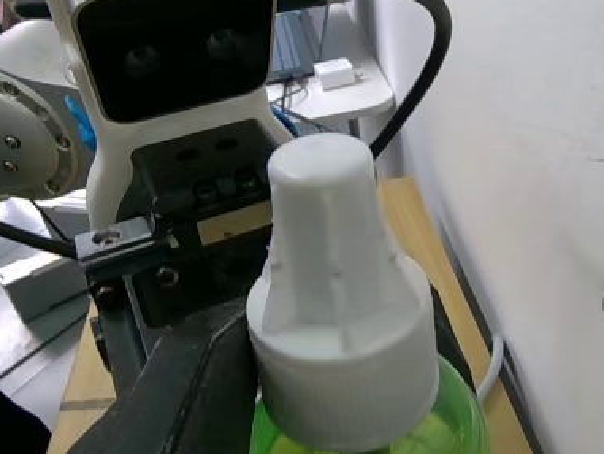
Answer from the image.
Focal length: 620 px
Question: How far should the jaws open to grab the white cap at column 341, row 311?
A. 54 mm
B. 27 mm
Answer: B

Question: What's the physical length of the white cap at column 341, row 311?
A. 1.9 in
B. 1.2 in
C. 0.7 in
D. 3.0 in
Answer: A

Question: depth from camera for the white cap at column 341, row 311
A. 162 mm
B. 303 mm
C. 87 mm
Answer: C

